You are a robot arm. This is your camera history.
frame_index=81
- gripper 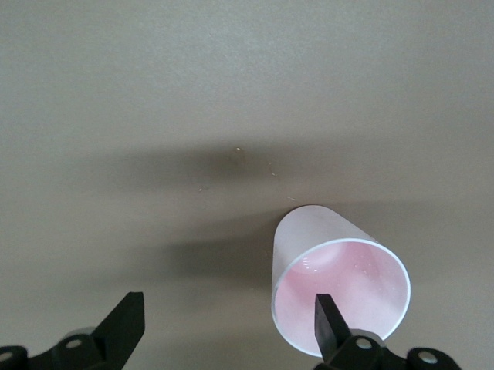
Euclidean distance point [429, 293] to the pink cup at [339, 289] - 0.112m.
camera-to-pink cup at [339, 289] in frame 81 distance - 0.211m.
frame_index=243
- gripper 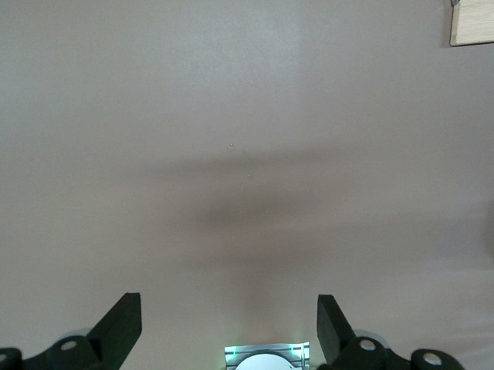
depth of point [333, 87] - 0.520m.
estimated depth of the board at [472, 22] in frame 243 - 0.492m.
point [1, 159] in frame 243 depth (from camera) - 0.552m.
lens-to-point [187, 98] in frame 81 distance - 0.206m.
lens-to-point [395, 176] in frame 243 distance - 0.572m.
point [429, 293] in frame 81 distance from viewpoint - 0.264m.
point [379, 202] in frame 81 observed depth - 0.236m.
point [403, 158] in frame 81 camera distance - 0.226m.
